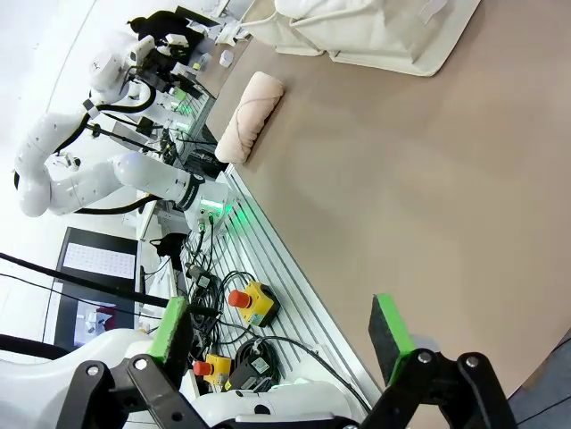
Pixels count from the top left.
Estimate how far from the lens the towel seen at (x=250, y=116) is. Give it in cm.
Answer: Approximately 67.4 cm.
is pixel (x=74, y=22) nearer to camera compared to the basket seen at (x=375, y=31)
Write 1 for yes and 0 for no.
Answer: 0
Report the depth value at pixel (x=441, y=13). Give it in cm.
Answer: Approximately 33.6 cm.
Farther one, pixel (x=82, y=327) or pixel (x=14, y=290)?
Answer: Pixel (x=14, y=290).
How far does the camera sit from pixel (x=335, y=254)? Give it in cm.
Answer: Approximately 42.4 cm.
